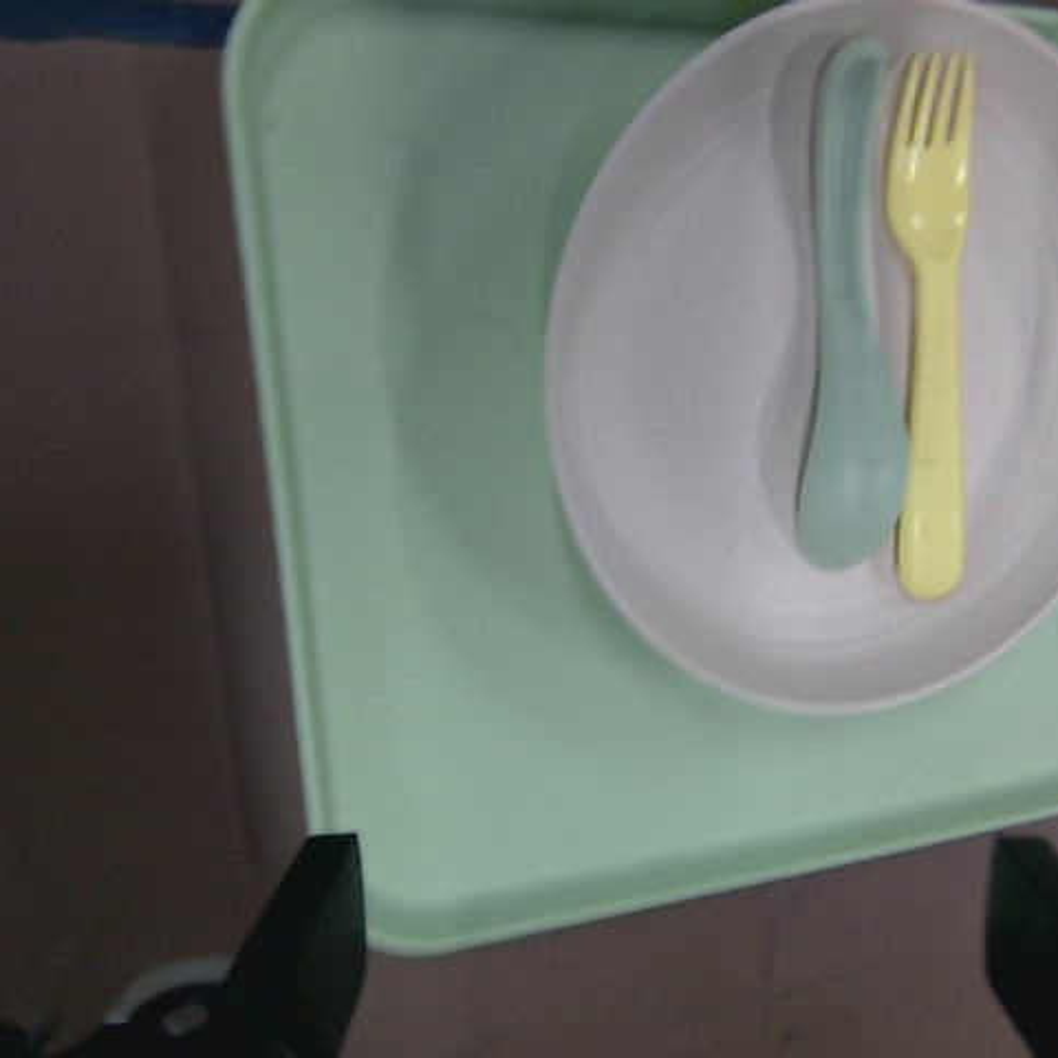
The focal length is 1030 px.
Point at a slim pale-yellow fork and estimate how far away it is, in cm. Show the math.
Pixel: (926, 170)
Edges: (921, 598), (931, 54)
Size in the image = √((931 − 921)² + (598 − 54)²) = 544 px
Real size ≈ 15.3 cm
Distance = focal length × real size / size in the image = 1030 × 15.3 / 544 = 29.0 cm
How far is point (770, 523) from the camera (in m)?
0.30
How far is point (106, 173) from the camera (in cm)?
21.4
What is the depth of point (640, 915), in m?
0.32
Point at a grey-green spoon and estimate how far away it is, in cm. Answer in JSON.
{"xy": [854, 472], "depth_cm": 29.2}
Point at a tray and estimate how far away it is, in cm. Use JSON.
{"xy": [534, 776], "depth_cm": 29.0}
